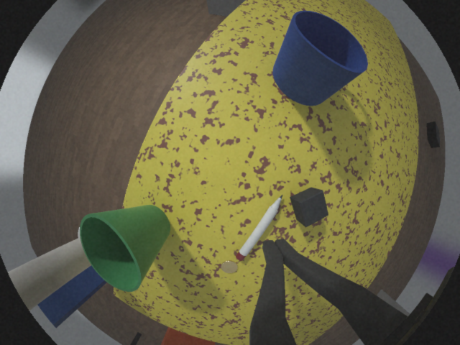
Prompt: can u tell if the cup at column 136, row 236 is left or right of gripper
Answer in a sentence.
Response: From the hand's current position, the cup at column 136, row 236 is to the left.

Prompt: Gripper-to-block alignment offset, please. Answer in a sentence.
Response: For a straight-on approach to the block, shift the end effector 48mm to the right and 24mm up.

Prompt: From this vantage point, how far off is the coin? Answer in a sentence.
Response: From the lens, the coin is about 178mm away.

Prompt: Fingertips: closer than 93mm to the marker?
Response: Yep.

